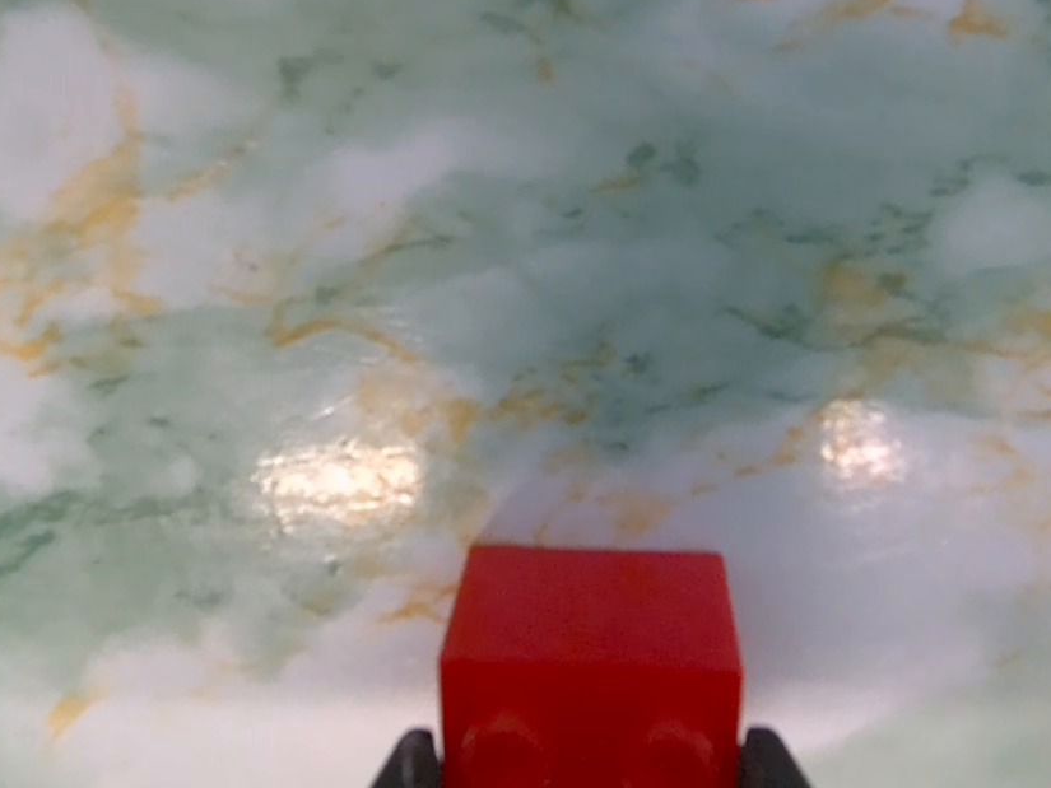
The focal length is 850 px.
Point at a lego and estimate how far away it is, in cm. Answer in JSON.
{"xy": [589, 651], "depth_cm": 8.6}
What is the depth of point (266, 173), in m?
0.095
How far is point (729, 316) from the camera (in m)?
0.097
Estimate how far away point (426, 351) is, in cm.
10.0
